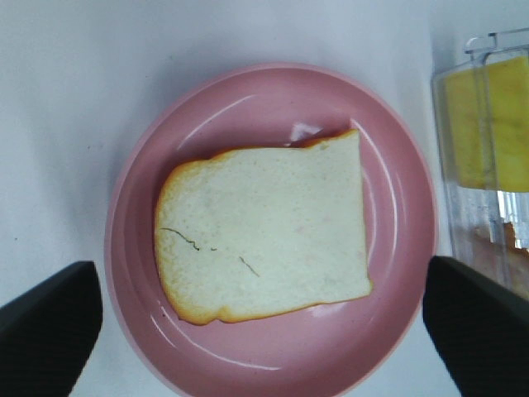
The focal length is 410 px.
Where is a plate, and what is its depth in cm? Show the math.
Position in the image: (316, 351)
Edge pixels: (106, 230), (436, 230)
Apparent size = 436 - 106 = 330 px
Physical size ≈ 20.5 cm
Distance = focal length × physical size / apparent size = 410 × 20.5 / 330 = 25.5 cm
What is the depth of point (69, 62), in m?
0.224
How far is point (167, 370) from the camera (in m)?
0.224
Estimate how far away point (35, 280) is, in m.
0.227
